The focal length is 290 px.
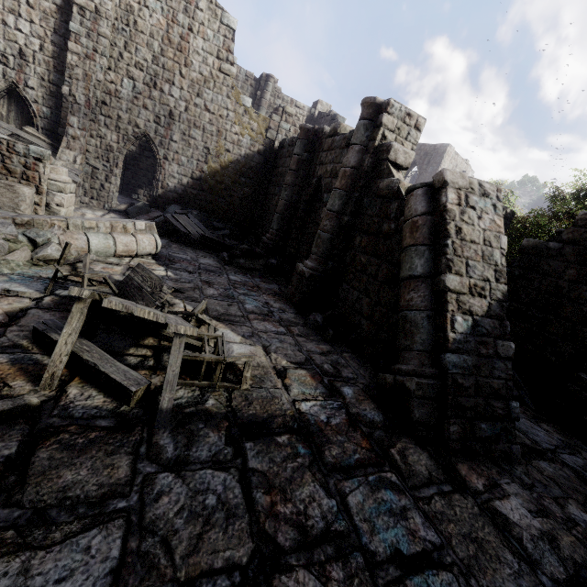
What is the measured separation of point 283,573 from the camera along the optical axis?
7.47 feet

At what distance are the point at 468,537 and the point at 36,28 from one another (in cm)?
2003

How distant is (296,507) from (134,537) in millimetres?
1384

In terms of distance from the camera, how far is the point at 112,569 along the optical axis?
6.55 feet

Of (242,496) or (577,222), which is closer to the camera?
(242,496)

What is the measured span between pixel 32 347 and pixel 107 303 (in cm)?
140

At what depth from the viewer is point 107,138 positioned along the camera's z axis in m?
13.8

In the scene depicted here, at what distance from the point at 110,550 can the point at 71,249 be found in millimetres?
7142

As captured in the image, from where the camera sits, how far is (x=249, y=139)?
52.2 feet

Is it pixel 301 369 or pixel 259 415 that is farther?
pixel 301 369

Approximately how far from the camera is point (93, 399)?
3.28 meters

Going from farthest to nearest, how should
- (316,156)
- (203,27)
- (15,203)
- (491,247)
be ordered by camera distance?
(203,27)
(316,156)
(15,203)
(491,247)

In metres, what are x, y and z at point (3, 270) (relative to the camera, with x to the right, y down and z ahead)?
(-5.41, -0.44, 5.47)

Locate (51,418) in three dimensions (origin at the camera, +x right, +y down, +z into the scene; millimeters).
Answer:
(-2388, 1237, 2900)

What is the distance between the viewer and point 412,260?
17.8 feet

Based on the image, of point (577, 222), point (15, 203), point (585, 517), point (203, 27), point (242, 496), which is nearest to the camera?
point (242, 496)

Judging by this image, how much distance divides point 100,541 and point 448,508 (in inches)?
136

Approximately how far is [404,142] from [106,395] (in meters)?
8.60

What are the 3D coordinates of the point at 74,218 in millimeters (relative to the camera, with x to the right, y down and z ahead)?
(-5470, -1869, 7340)

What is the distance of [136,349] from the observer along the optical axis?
4.41 metres

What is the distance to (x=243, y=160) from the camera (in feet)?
53.0

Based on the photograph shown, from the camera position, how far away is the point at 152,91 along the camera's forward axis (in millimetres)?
13766

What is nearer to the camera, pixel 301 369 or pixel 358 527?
pixel 358 527
